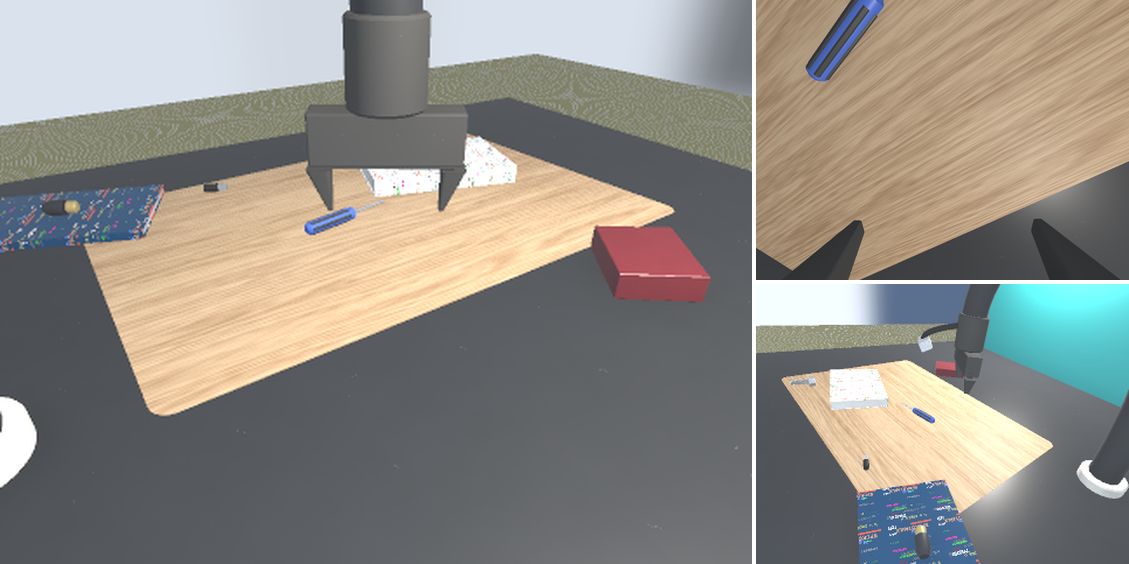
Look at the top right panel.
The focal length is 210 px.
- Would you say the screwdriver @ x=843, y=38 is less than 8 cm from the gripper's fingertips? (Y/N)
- N.
